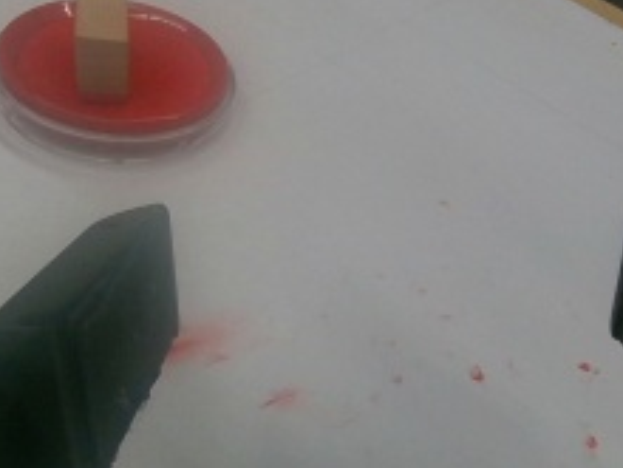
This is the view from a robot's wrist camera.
The distance from the round red ink dish near (x=176, y=75) to the surface at (x=366, y=398) is 0.128m.
As the crow flies, the small wooden block near (x=100, y=32) to the surface at (x=332, y=41) is 0.133m.
When the small wooden block near (x=100, y=32) and the surface at (x=358, y=157) are compared by camera distance, the farther is the surface at (x=358, y=157).
The camera depth at the round red ink dish near (x=176, y=75) is 0.217m.
